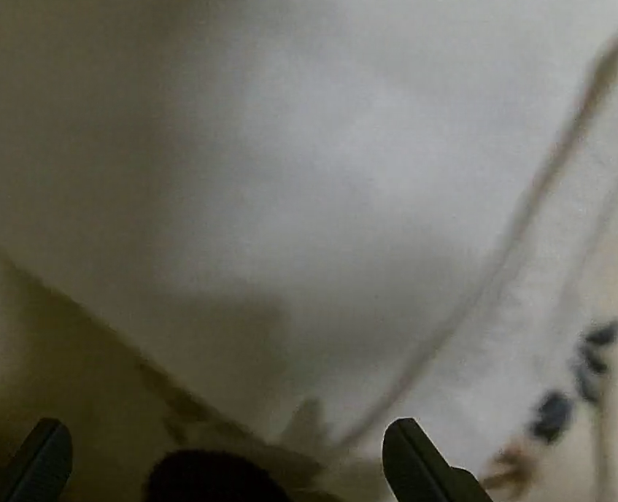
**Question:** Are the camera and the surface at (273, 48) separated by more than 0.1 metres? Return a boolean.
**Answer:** True

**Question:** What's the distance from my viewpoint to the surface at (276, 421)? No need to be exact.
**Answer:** ~0.22 metres

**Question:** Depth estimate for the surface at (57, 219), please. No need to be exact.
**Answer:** ~0.23 metres

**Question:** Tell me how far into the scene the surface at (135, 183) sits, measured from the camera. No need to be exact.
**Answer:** ~0.23 metres

